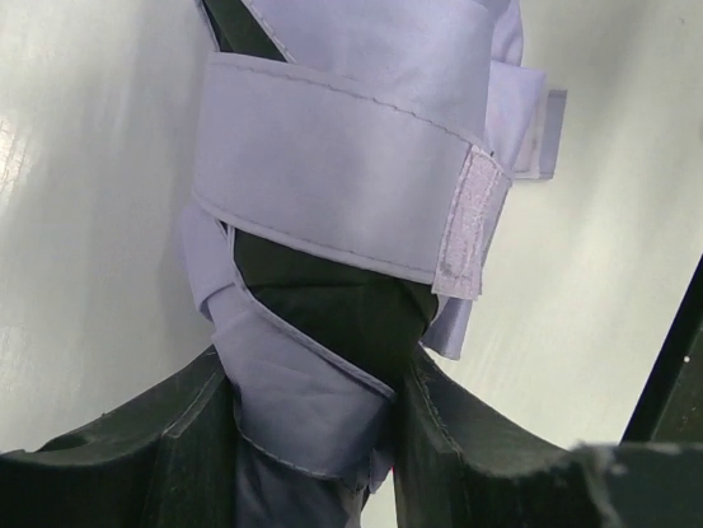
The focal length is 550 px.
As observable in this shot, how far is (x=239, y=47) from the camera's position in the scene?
9.7 centimetres

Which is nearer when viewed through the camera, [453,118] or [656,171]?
[453,118]

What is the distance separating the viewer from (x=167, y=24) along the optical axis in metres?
0.133

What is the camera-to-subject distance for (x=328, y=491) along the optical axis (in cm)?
11.7

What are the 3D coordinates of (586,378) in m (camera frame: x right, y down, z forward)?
(0.099, 0.049, 0.233)

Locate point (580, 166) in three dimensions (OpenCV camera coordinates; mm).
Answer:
(83, -36, 202)

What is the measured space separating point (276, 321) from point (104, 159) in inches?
2.58

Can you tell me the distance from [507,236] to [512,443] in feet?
0.432

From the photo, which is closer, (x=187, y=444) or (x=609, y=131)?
(x=187, y=444)

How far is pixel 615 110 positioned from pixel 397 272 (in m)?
0.148

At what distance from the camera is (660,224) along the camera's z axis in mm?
230

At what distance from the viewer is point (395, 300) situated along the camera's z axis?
0.108m

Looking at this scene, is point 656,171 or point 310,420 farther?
point 656,171

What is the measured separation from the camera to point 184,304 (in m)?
0.151

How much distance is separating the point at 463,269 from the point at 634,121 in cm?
14.7

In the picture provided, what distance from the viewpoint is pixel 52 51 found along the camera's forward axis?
0.125 m

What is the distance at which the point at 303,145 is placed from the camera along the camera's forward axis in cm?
9.7

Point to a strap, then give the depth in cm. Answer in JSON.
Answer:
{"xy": [343, 181], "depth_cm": 9.7}
